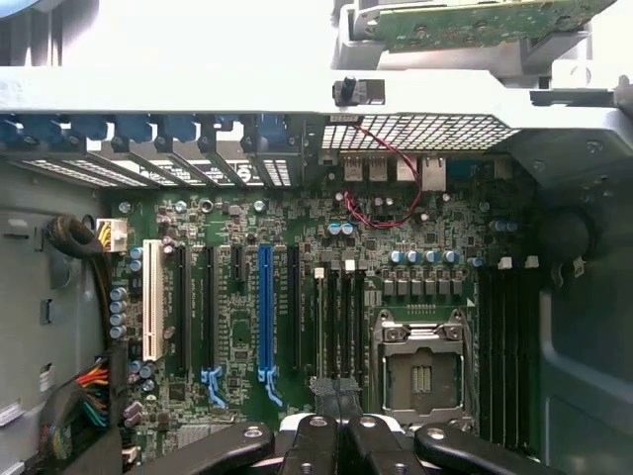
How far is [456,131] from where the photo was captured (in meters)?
0.22

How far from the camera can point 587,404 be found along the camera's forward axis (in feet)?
0.82

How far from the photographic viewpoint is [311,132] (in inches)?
8.63

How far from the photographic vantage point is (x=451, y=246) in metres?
0.30

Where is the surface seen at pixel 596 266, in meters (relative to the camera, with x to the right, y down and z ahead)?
(0.178, 0.016, 0.244)

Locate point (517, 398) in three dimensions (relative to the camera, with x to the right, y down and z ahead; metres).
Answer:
(0.155, 0.119, 0.295)

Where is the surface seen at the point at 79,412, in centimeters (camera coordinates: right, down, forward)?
(-15.8, 11.4, 25.7)

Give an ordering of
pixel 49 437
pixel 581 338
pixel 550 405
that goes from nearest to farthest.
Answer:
pixel 49 437 → pixel 581 338 → pixel 550 405

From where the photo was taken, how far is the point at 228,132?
0.19m

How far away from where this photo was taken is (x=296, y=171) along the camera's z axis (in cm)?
23.1

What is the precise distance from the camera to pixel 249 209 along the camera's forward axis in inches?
11.65

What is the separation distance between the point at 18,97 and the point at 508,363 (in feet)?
1.09

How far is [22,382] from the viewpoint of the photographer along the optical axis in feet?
0.69

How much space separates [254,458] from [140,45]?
32.0 centimetres

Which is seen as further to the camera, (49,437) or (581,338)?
(581,338)

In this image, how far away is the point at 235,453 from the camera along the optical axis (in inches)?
3.16

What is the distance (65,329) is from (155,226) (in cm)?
9.1

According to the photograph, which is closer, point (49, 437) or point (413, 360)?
point (49, 437)

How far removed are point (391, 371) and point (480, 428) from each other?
8.2cm

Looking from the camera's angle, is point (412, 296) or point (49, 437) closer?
point (49, 437)

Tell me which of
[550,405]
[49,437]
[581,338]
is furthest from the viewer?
[550,405]

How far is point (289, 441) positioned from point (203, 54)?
11.61 inches
